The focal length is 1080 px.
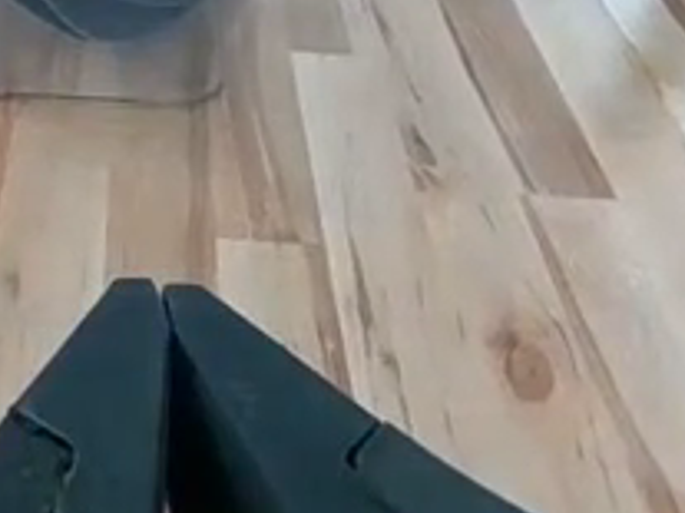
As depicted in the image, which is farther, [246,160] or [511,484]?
[246,160]

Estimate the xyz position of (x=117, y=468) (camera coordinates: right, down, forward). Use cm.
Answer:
(-1.4, 1.3, 6.8)

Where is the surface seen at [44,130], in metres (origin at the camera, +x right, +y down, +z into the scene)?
(-0.134, -0.056, 0.469)

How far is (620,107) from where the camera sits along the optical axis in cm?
56.9

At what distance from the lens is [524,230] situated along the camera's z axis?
0.482 metres

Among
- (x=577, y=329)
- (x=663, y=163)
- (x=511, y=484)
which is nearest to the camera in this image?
(x=511, y=484)

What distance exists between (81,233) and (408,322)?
13.2 centimetres

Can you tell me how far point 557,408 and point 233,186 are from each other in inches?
6.09

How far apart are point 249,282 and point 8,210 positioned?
0.103 m

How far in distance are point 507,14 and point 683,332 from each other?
236mm

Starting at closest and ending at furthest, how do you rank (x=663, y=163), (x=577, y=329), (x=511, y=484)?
(x=511, y=484)
(x=577, y=329)
(x=663, y=163)

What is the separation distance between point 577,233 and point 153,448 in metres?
0.430

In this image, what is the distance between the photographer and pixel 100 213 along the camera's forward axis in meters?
0.437

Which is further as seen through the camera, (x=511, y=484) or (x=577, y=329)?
(x=577, y=329)

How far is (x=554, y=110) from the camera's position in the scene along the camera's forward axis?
55.6cm

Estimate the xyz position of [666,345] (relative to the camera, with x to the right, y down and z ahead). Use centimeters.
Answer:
(11.7, 3.2, 44.8)

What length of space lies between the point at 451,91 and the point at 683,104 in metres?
0.116

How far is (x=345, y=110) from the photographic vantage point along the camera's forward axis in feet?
1.718

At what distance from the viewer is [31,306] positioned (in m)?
0.392

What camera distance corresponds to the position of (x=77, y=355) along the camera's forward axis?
86 mm

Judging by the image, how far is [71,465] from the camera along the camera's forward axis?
2.65 inches

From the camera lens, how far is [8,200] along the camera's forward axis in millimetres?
430
